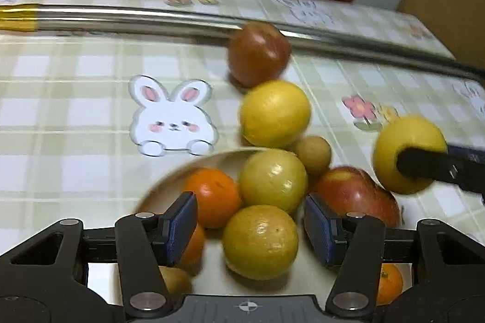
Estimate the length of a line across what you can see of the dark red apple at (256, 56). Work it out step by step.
True size: about 5.8 cm
Edges: (227, 56), (290, 56)
Size in the image = 290 - 227 = 63 px
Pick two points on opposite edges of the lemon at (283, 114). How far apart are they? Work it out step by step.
True size: about 5.6 cm
Edges: (239, 109), (310, 117)
Size in the image = sqrt((310 - 239)^2 + (117 - 109)^2) = 71 px
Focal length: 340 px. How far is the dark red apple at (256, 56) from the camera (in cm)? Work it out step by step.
Depth = focal length * true size / size in the image = 340 * 5.8 / 63 = 31.3 cm
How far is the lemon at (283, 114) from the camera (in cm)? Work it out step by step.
Depth = focal length * true size / size in the image = 340 * 5.6 / 71 = 26.8 cm
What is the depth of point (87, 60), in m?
0.302
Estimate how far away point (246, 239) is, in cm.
17.7
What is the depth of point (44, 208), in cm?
19.3
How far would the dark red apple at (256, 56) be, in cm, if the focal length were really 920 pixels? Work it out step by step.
Depth = focal length * true size / size in the image = 920 * 5.8 / 63 = 84.7 cm
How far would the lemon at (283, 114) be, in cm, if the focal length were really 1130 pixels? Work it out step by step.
Depth = focal length * true size / size in the image = 1130 * 5.6 / 71 = 89.1 cm
